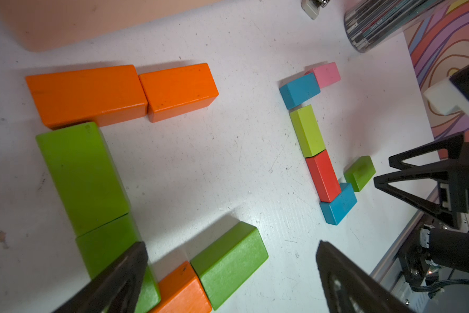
How should I move — left/right, up/down — so the gripper aims at the orange block near (x=100, y=96)? left: 8.4 cm / up: 6.7 cm
Am I to the right of the blue block near (x=300, y=89), meaning I should slide left? Yes or no? no
State the lateral offset of the green block near (x=224, y=265) with respect to the gripper tips. left: 0.4 cm
For the green block near (x=224, y=265), give the up-or-down offset from the gripper's boresight in the wrist image. down: 4.9 cm
Robot self-check: advance 9 cm in gripper direction; still short of the orange block near (x=100, y=96)? Yes or no? no
